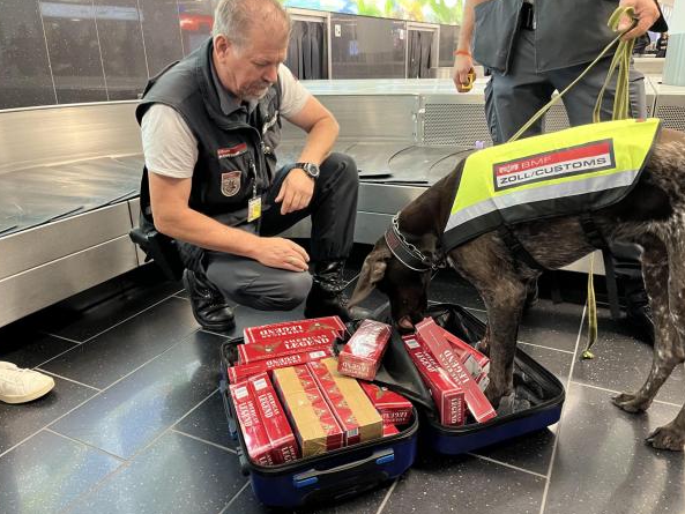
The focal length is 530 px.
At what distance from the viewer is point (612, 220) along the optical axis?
151 cm

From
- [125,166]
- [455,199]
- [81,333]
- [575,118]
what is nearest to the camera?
[455,199]

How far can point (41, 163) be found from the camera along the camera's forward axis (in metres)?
3.38

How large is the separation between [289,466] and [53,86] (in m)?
3.18

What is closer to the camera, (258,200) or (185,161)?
(185,161)

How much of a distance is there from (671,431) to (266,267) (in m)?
1.45

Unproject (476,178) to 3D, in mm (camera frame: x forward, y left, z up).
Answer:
(1558, -390, 229)

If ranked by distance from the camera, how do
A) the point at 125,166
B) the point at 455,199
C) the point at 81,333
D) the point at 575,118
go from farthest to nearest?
the point at 125,166
the point at 81,333
the point at 575,118
the point at 455,199

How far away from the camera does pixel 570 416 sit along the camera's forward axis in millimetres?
1809

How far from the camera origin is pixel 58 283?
2.39 meters

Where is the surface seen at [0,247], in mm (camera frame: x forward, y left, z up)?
(2146, 1373, 37)

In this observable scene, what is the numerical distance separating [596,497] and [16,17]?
3.78m

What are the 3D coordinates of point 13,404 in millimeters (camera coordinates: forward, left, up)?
(1971, 1216, -546)

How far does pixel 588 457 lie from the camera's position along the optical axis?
63.8 inches

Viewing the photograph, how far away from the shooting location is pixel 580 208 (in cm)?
145

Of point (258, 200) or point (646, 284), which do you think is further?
point (258, 200)

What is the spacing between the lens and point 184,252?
2.22 metres

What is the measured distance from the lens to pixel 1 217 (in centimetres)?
234

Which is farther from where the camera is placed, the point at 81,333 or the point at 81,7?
the point at 81,7

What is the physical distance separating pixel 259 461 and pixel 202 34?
168 inches

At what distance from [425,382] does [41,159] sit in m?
2.95

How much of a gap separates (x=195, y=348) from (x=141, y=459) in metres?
0.69

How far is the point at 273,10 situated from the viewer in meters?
1.70
